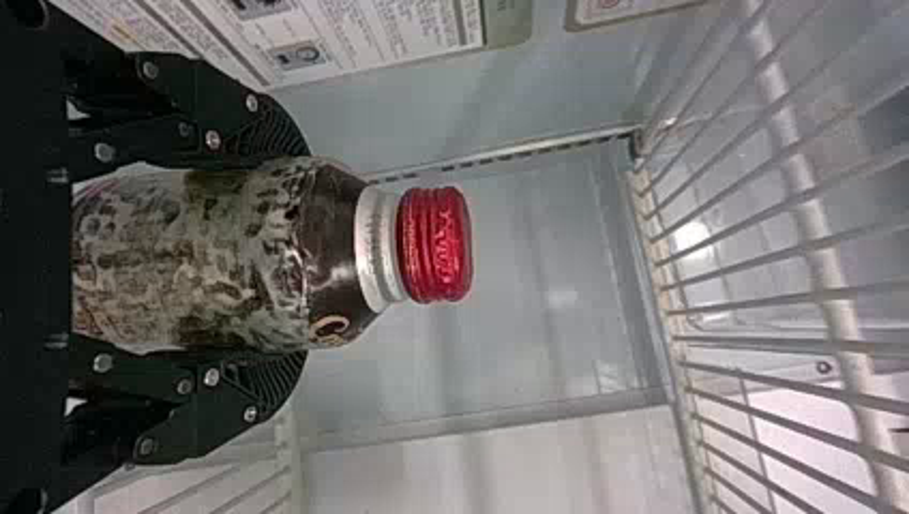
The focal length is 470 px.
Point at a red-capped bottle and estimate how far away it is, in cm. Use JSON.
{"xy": [260, 260], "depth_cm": 12.9}
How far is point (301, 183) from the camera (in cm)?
13.5
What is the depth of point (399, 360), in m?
0.355
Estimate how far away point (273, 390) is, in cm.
14.5
